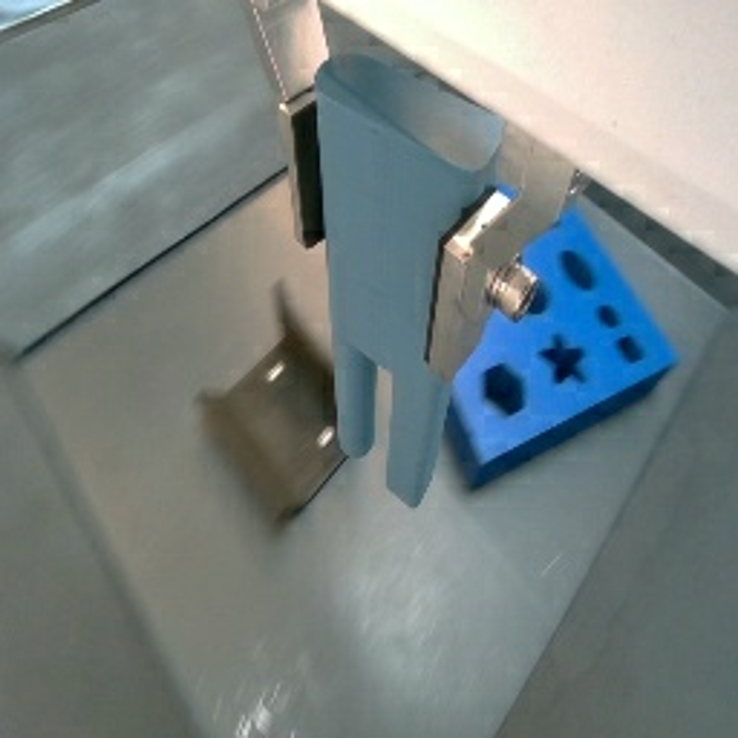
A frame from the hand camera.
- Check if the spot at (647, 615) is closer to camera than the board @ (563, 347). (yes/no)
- Yes
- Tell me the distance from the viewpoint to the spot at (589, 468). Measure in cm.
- 43.9 cm
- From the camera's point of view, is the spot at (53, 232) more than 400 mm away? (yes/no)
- Yes
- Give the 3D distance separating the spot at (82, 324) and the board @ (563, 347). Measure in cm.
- 50.5 cm
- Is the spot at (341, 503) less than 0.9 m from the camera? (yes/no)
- Yes
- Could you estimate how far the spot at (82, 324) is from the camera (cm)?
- 48.5 cm
